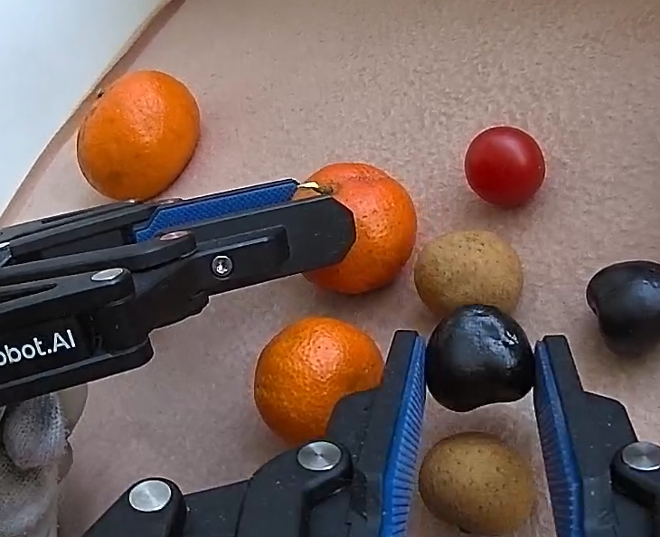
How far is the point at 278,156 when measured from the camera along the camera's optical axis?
242mm

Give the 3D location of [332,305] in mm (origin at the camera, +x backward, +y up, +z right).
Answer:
(-184, -12, 1)

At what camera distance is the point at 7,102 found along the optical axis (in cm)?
36.7

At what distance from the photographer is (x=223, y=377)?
0.637 feet

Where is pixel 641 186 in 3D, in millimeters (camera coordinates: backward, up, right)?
(-144, 23, 90)

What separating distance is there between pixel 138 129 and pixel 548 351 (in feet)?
0.72

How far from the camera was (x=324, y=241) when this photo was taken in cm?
14.7

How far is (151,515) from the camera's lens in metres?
0.07

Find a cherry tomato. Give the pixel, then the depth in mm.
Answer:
(504,165), 155 mm

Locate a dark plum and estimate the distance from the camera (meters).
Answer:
(479,369), 0.114 meters

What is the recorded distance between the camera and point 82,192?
1.088 ft

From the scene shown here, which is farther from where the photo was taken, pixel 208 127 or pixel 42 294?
pixel 208 127

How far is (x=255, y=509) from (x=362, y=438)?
24 mm

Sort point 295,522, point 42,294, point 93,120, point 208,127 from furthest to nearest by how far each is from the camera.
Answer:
point 208,127 → point 93,120 → point 42,294 → point 295,522

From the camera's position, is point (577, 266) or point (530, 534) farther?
point (577, 266)

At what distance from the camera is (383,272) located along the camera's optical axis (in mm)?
162

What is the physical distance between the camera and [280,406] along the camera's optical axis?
13.9 cm

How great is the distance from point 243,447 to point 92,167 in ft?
0.55

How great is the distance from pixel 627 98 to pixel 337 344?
12.4cm
